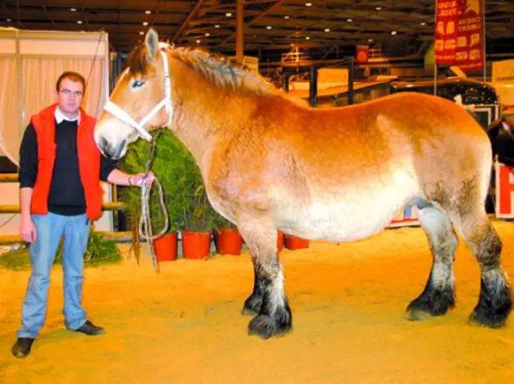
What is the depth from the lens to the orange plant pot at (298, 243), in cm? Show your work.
Edges: (283, 240), (308, 247)
Physical size parallel to the image plane ≈ 34.8 cm
Size in pixels = √((308 − 283)² + (247 − 240)²) = 26 px
Focal length ≈ 520 px
Distance = focal length × physical size ÷ size in pixels = 520 × 34.8 ÷ 26 = 696.0 cm
